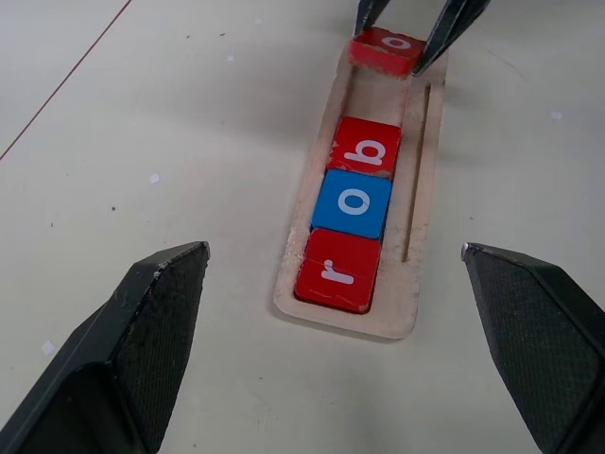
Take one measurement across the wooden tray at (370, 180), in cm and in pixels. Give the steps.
Actual size ~ 6.0 cm
Edge pixels: (306, 165), (430, 195)
Size in pixels = sqrt((430 - 306)**2 + (195 - 165)**2) = 128 px
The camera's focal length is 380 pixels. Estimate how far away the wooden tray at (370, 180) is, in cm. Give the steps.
Depth = focal length * actual size / size in pixels = 380 * 6.0 / 128 = 17.8 cm
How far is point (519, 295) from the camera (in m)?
0.076
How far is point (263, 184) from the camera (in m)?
0.184
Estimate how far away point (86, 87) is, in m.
0.225
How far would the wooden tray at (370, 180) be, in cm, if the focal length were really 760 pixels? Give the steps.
Depth = focal length * actual size / size in pixels = 760 * 6.0 / 128 = 35.6 cm
